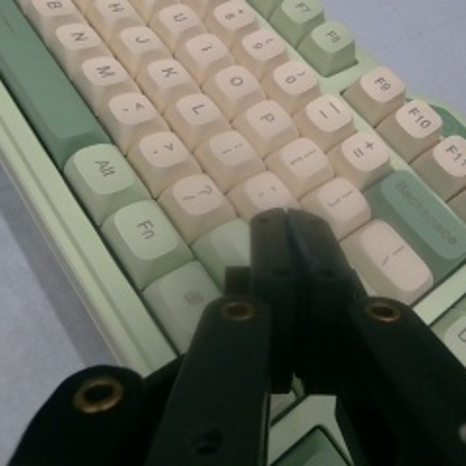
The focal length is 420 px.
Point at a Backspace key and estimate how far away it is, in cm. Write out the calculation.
Position in the image: (422, 228)
Edge pixels: (382, 179), (459, 266)
Apparent size = √((459 - 382)² + (266 - 179)²) = 116 px
Actual size ≈ 3.6 cm
Distance from the camera = focal length · actual size / apparent size = 420 · 3.6 / 116 = 13.0 cm
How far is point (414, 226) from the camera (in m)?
0.130
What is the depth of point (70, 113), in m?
0.131
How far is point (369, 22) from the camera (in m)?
0.247
